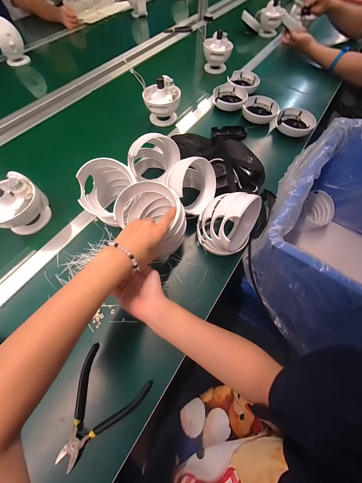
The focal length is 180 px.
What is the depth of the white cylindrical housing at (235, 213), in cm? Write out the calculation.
Edge pixels: (197, 219), (257, 219)
True size across the view ≈ 12.2 cm
Apparent size = 257 − 197 = 60 px
Distance = focal length × true size ÷ apparent size = 180 × 12.2 ÷ 60 = 36.6 cm
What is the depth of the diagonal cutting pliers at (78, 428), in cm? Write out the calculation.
Edge pixels: (98, 343), (66, 474)
True size across the view ≈ 21.5 cm
Apparent size = √((98 − 66)² + (474 − 343)²) = 135 px
Distance = focal length × true size ÷ apparent size = 180 × 21.5 ÷ 135 = 28.7 cm
